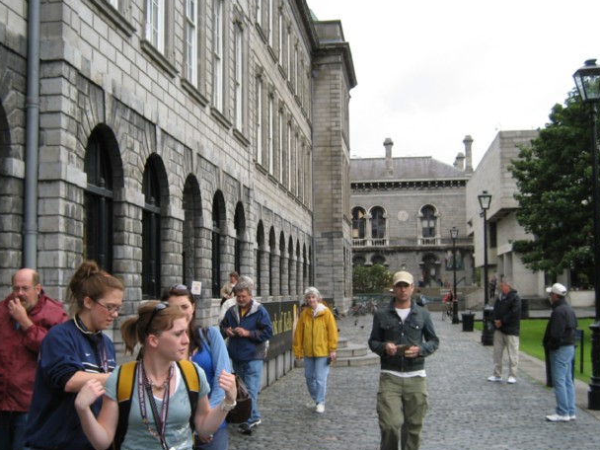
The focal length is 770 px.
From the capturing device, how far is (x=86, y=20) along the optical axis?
12534 mm

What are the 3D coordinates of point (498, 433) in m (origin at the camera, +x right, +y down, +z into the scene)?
(2.45, 2.58, 9.54)

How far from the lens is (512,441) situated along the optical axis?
9046mm

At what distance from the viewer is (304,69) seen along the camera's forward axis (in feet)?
150

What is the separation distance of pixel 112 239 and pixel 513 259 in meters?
52.9

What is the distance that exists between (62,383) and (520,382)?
12456mm

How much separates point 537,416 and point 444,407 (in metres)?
1.48

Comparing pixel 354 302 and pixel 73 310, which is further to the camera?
pixel 354 302

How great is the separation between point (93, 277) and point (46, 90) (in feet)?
27.1

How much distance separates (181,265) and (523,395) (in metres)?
8.25

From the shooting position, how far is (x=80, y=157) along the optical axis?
12.0 m

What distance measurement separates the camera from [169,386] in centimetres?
347

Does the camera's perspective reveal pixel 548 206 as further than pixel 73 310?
Yes

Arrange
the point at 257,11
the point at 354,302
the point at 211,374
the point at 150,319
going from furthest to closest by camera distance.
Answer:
the point at 354,302
the point at 257,11
the point at 211,374
the point at 150,319

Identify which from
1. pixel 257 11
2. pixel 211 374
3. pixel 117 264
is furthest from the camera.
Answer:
pixel 257 11

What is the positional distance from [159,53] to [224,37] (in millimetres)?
6549

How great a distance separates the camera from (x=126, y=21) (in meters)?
14.1

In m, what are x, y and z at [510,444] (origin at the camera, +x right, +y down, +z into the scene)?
(2.41, 2.52, 8.86)

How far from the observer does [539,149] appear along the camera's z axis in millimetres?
31057

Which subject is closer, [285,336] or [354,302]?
[285,336]

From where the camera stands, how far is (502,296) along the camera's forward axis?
14224mm

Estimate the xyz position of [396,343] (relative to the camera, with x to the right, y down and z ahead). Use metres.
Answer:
(0.91, 1.12, 7.29)

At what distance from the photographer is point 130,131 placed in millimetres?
14387
